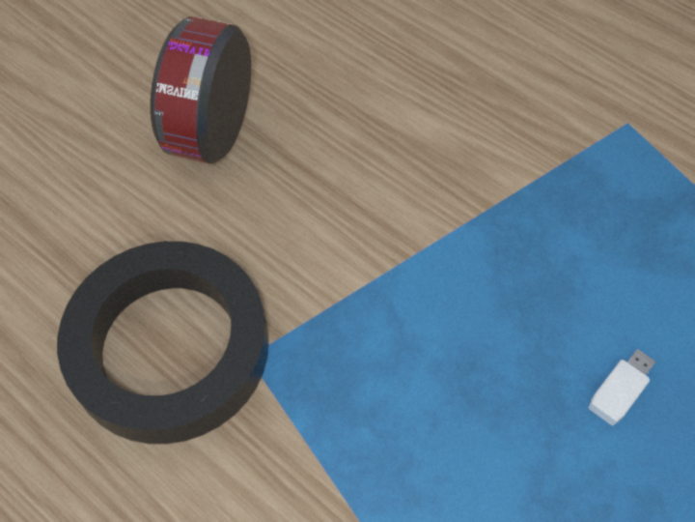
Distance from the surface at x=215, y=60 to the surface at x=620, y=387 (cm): 28.9
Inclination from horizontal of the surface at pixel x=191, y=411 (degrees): 0
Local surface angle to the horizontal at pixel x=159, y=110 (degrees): 59
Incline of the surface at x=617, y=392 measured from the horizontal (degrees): 0
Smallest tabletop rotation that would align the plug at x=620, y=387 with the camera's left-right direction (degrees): 49
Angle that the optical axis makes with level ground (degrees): 61
